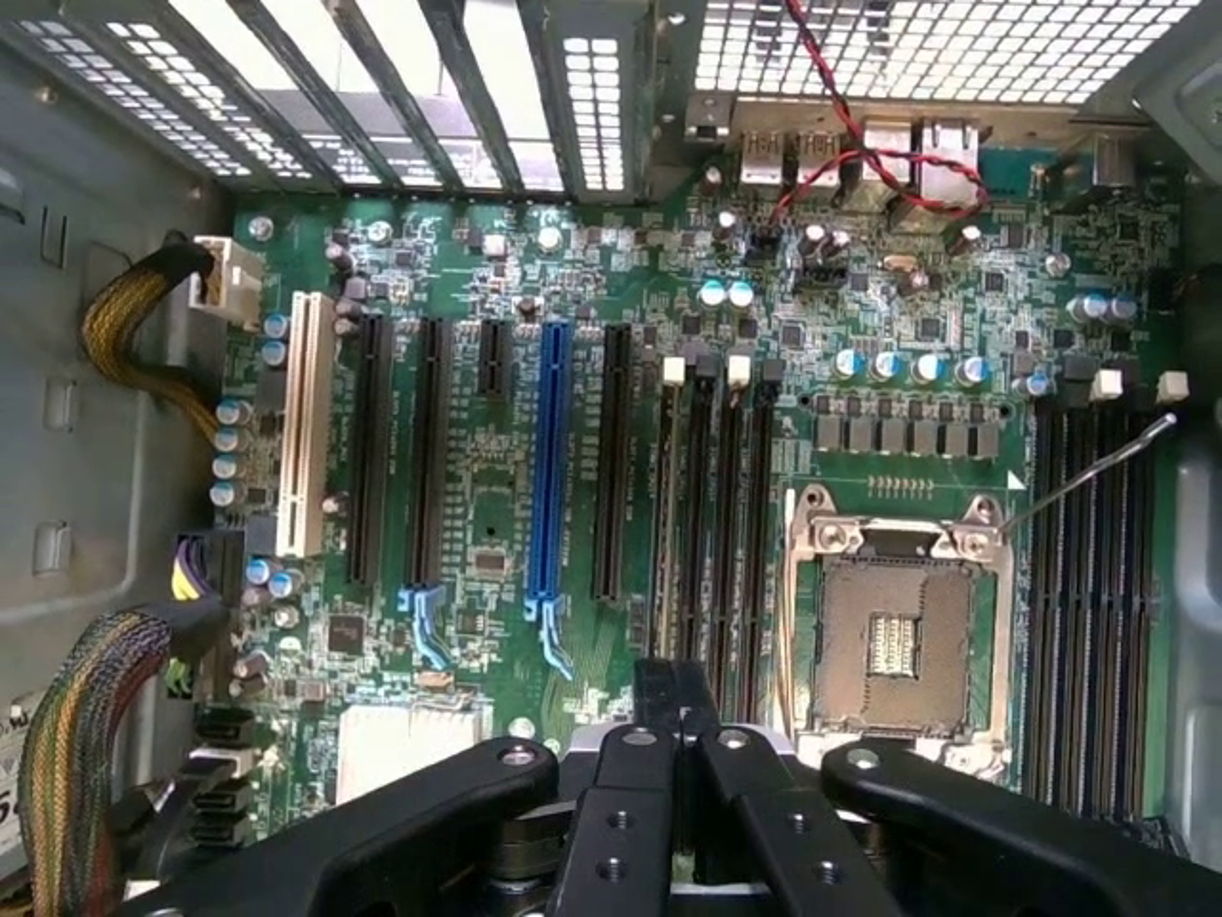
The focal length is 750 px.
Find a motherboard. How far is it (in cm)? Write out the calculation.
Location: (541, 447)
Edges: (215, 502), (1172, 479)
Apparent span = sqrt((1172 - 215)**2 + (502 - 479)**2) = 957 px
Real span ~ 31.7 cm
Depth = focal length * real span / apparent span = 750 * 31.7 / 957 = 24.8 cm
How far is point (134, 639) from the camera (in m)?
0.18
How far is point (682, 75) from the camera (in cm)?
21.1
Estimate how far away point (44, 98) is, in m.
0.19
